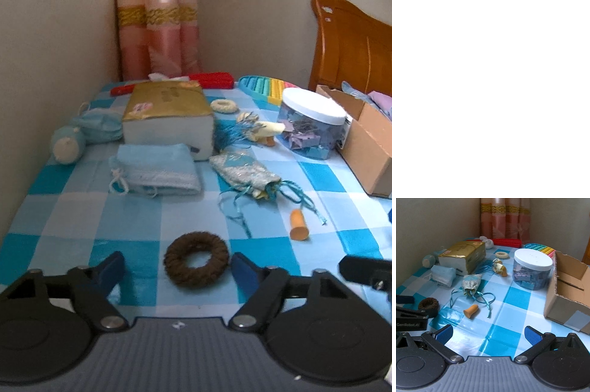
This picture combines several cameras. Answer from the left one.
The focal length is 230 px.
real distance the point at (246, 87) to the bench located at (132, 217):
0.412 metres
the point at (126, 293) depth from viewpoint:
0.143 metres
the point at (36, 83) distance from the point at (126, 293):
0.274 metres
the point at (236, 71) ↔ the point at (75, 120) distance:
1.088 metres
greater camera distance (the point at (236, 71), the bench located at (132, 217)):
The point at (236, 71)
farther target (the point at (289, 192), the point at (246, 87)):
The point at (246, 87)
